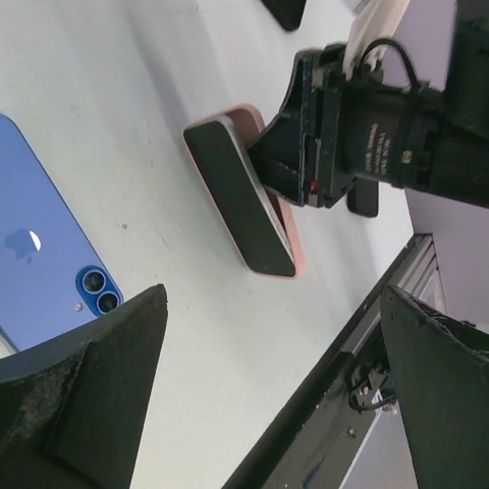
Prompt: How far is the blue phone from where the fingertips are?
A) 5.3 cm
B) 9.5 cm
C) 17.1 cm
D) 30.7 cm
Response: C

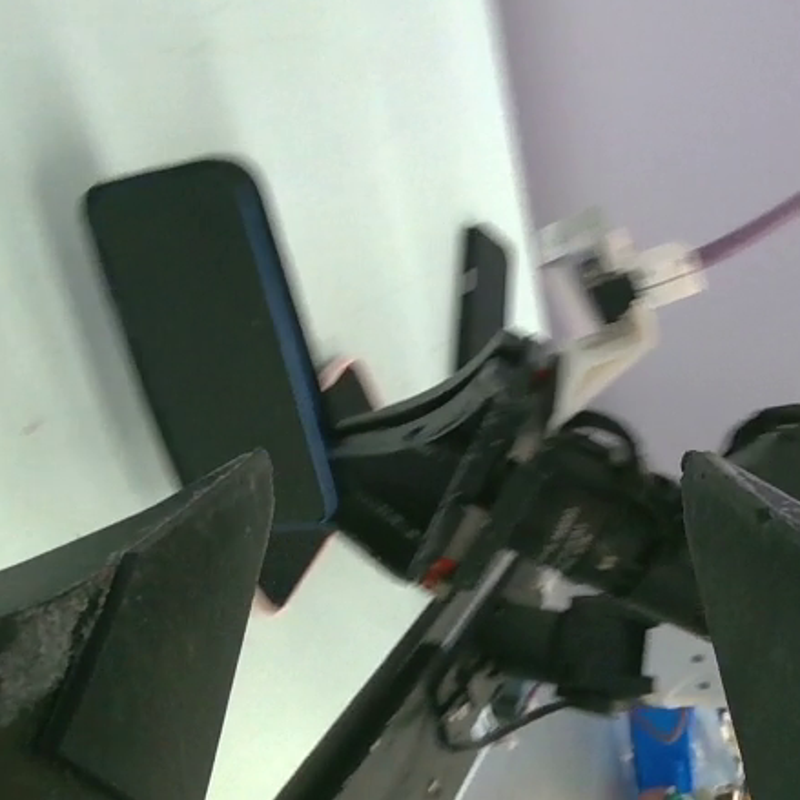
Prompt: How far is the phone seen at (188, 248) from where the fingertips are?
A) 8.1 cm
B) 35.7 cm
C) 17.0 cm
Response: C

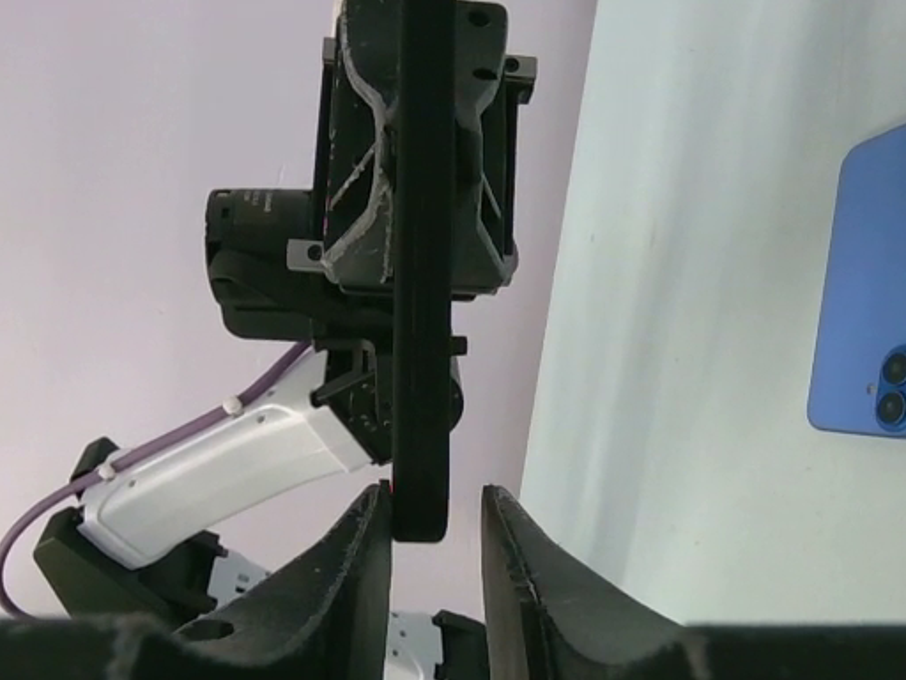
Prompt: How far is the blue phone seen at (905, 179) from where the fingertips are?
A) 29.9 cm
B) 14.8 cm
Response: A

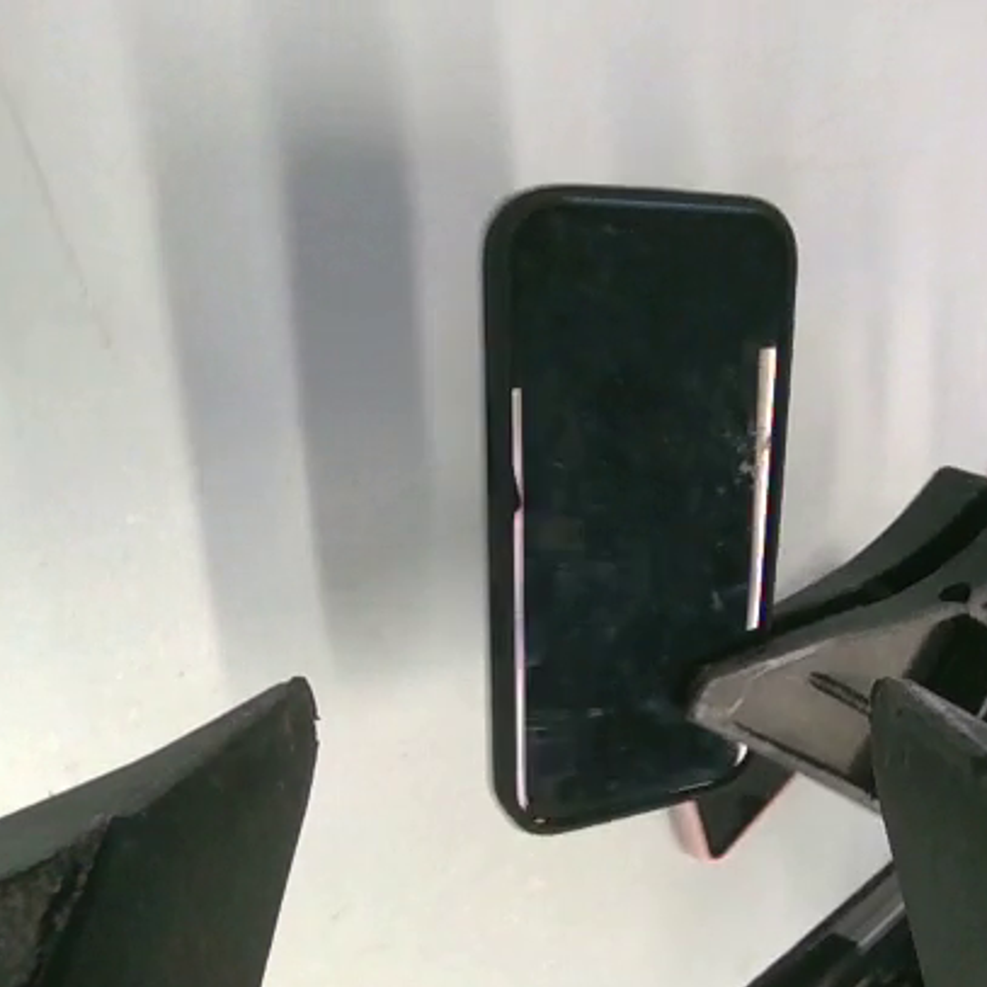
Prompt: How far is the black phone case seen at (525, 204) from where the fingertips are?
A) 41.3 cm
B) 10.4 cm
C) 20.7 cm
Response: B

